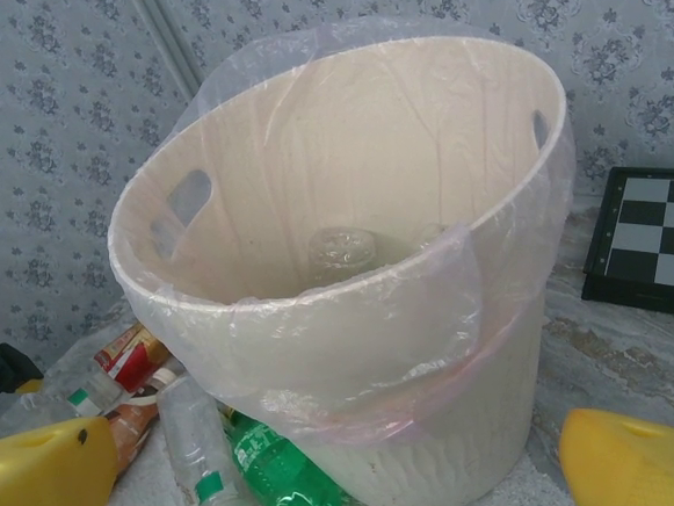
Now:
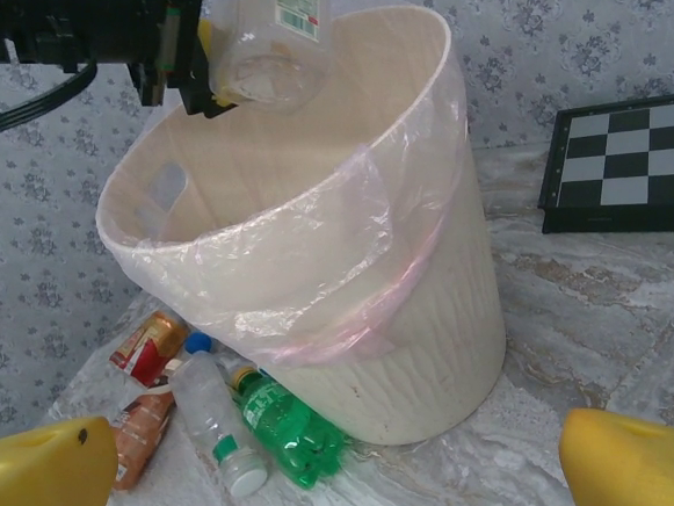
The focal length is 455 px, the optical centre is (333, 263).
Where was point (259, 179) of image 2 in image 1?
[290, 198]
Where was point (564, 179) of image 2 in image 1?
[615, 245]
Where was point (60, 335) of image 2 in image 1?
[45, 317]
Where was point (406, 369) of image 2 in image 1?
[435, 454]
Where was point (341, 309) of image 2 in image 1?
[389, 401]
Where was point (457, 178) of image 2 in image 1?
[550, 267]
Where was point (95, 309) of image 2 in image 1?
[86, 293]
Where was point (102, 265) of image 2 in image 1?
[100, 247]
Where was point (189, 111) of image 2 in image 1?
moved
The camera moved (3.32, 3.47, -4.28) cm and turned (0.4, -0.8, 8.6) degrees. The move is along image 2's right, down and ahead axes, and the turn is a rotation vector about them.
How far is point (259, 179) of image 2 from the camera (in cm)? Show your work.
In image 1: (290, 198)
Lens distortion: small
With the camera's turn undone = (290, 198) rotated by (-0.4, 0.8, -8.6) degrees = (287, 208)
Disparity in y = 208 - 179 = 29 px
Pixels from centre = 208 - 263 = -55 px
Depth = (focal length * move down - pixels from centre * move ahead) / disparity = (455 * 3.47 - (-55) * (-4.28)) / 29 = (1578.85 - 235.4) / 29 = 1343.45 / 29 = 46.3 cm
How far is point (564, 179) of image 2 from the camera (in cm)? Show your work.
In image 1: (615, 245)
Lens distortion: small
With the camera's turn undone = (615, 245) rotated by (-0.4, 0.8, -8.6) degrees = (618, 205)
Disparity in x = 618 - 564 = 54 px
Pixels from centre = 618 - 333 = 285 px
Depth = (focal length * move right - pixels from centre * move ahead) / disparity = (455 * 3.32 - 285 * (-4.28)) / 54 = (1510.6 - (-1219.8)) / 54 = 2730.4 / 54 = 50.6 cm
